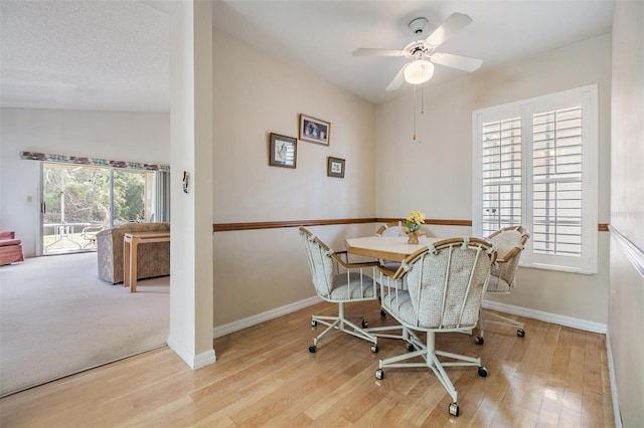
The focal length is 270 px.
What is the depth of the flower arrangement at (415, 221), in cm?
230.9
